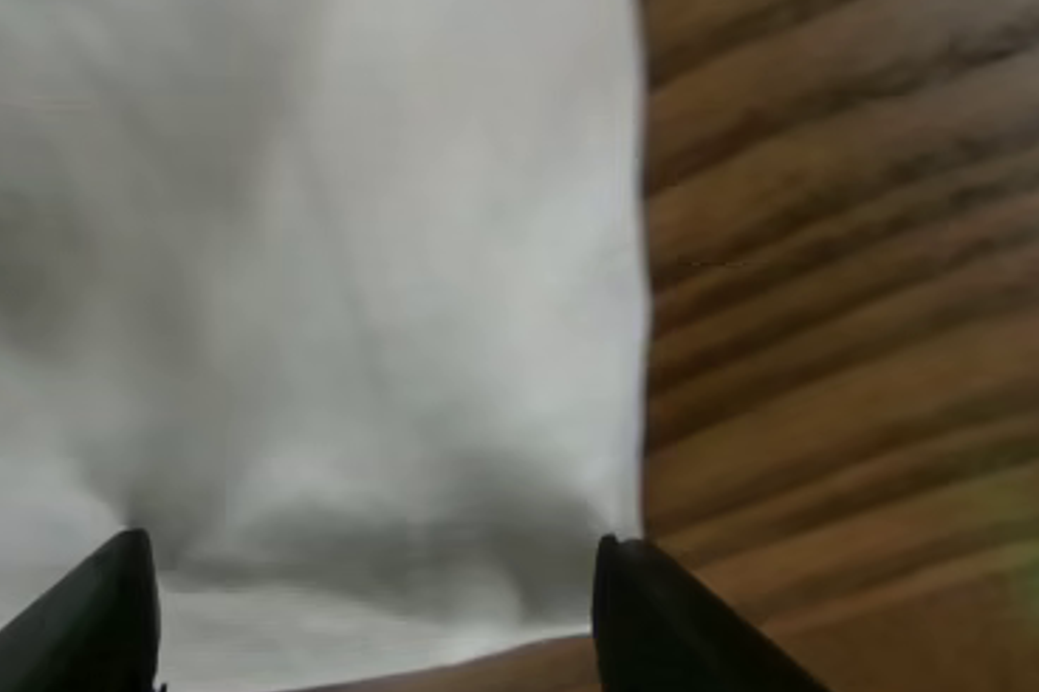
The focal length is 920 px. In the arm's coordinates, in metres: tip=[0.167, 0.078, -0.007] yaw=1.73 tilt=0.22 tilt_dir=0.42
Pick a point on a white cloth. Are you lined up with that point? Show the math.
White cloth: at (71, 55)
Where the gripper would land: (392, 516)
Error right in the image ≈ -0.023 m
Error up in the image ≈ 0.056 m
Image right, in the arm's axes = (cos(yaw), sin(yaw)) = (cos(1.73), sin(1.73)) = (-0.159, 0.987)
Image up, in the arm's axes = (-sin(yaw), cos(yaw)) = (-0.987, -0.159)
Move = error right × image right + error up × image up = -0.023 × (-0.159, 0.987) + 0.056 × (-0.987, -0.159) = (-0.052, -0.032) m
New position = tip + move = (0.167, 0.078) + (-0.052, -0.032) = (0.115, 0.046) m
Distance to move = √((-0.052)² + (-0.032)²) = 0.061 m
Lined up (within 0.02 m)? 0.061 ≥ 0.02, so no
